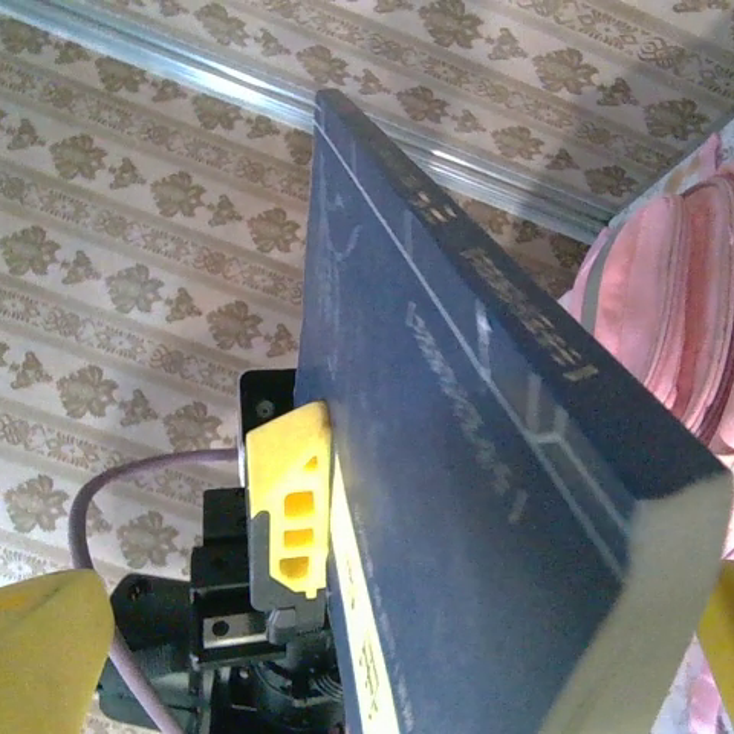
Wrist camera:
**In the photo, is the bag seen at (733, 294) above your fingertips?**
Yes.

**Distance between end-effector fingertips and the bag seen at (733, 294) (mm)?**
293 millimeters, roughly.

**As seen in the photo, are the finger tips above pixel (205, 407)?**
No.

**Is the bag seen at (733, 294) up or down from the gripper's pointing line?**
It's down in the gripper's frame.

